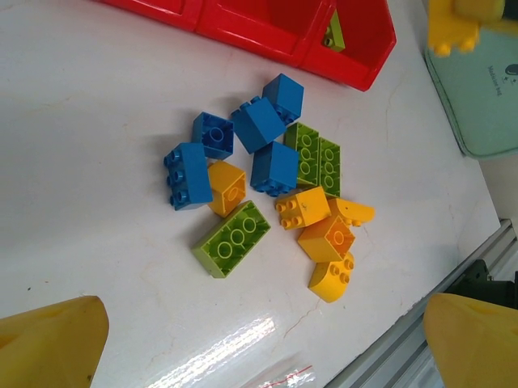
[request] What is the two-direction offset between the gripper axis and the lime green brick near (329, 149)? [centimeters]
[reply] You'd move 7.5 cm right and 3.9 cm down.
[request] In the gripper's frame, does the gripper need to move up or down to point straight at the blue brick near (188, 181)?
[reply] It's down.
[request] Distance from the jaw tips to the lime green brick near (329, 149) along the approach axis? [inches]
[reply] 10.8 in in the pointing direction.
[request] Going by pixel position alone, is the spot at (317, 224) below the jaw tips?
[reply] No.
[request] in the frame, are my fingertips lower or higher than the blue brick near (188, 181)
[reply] The fingertips are lower in the frame.
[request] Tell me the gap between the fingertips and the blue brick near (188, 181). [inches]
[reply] roughly 6.3 in
